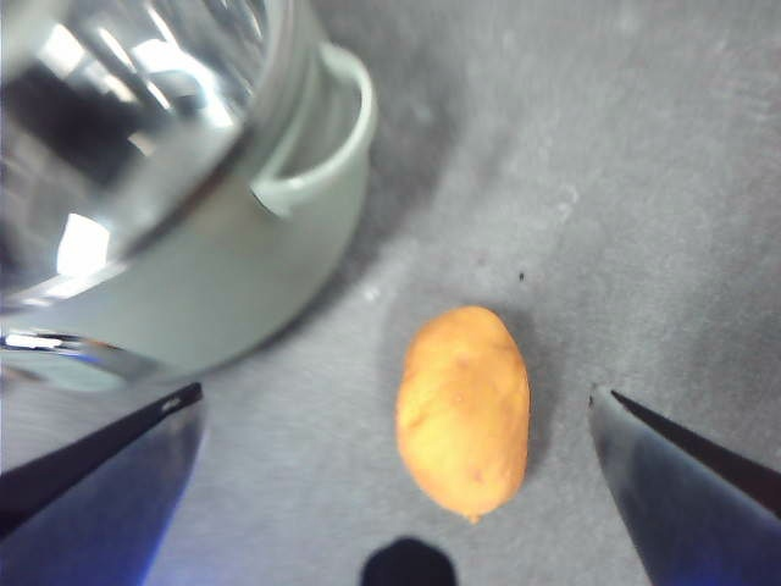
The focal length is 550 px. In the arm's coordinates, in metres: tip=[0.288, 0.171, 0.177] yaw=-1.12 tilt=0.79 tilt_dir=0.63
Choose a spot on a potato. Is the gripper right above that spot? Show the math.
Potato: pixel (464, 409)
Spot straight below the gripper: (442, 453)
Gap right in the image ≈ 0.011 m
Gap up in the image ≈ 0.018 m
Image right, in the arm's axes = (cos(yaw), sin(yaw)) = (cos(-1.12), sin(-1.12)) = (0.436, -0.900)
Image up, in the arm's axes = (-sin(yaw), cos(yaw)) = (0.900, 0.436)
Move = gap right * image right + gap up * image up = 0.011 * (0.436, -0.900) + 0.018 * (0.900, 0.436) = (0.021, -0.002) m
New position = tip + move = (0.288, 0.171) + (0.021, -0.002) = (0.309, 0.169) m
Length of the move = sqrt(0.021^2 + (-0.002)^2) = 0.021 m
Lined up (within 0.02 m)? 0.021 >= 0.02, so no
